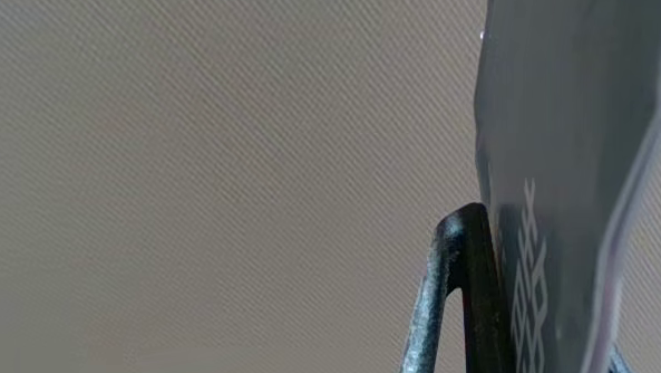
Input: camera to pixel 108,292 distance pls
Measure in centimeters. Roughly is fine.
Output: ~19 cm
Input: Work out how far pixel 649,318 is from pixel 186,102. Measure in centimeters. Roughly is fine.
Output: ~15 cm
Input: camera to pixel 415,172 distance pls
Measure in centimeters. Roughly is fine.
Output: ~18 cm
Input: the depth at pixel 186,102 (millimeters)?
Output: ~170 mm
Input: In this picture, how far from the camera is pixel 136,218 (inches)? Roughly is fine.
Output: ~7 in
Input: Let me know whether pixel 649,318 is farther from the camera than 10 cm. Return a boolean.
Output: true
